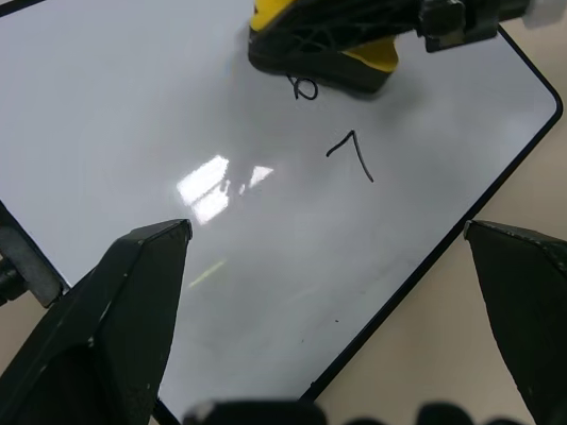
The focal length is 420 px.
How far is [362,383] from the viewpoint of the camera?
6.51 inches

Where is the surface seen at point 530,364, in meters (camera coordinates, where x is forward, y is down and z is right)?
(0.077, 0.029, 0.046)

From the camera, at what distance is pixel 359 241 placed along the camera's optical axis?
0.191 meters

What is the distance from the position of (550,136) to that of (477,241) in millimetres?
186

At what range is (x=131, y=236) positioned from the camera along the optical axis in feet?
0.279

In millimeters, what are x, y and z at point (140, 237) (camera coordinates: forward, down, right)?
(81, 5, -27)

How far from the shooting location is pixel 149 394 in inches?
3.07

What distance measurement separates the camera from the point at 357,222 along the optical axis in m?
0.193

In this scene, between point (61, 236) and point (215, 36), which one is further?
point (215, 36)

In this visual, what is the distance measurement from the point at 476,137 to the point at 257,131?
0.124 metres

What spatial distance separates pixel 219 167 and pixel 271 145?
0.027m

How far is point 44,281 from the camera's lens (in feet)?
0.435

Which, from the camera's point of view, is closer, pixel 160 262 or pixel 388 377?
pixel 160 262

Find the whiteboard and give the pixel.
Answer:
[115, 122]

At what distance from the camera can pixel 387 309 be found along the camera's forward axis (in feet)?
0.605

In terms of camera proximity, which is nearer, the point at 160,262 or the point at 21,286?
the point at 160,262

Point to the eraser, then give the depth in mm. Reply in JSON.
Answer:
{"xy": [376, 55], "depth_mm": 184}

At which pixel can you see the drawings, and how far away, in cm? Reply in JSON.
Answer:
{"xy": [353, 134], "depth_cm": 20.5}

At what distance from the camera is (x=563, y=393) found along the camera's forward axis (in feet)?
0.224

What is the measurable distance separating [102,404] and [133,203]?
108mm
